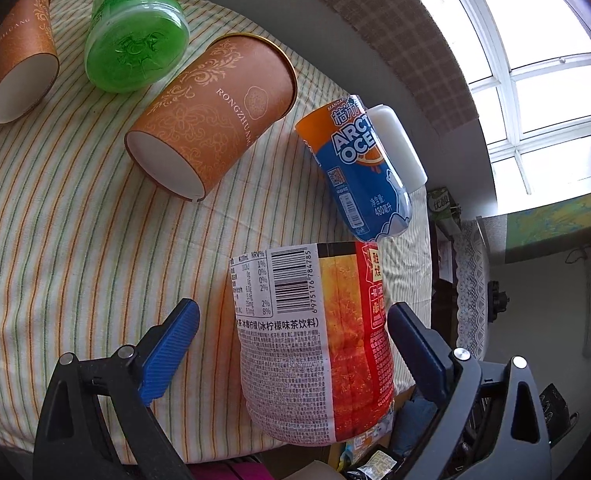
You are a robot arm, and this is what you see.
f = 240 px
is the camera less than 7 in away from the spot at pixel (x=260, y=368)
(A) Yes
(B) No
A
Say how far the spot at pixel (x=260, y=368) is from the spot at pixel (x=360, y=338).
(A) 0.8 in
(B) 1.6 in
B
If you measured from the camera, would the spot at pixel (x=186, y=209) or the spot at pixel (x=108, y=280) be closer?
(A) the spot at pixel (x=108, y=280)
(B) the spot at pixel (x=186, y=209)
A
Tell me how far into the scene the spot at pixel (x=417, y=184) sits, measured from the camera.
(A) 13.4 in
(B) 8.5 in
B
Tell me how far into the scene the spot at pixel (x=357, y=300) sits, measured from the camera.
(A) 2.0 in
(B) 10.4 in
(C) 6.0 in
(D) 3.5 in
D
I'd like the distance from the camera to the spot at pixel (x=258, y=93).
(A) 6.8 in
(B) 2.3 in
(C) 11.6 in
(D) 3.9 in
D
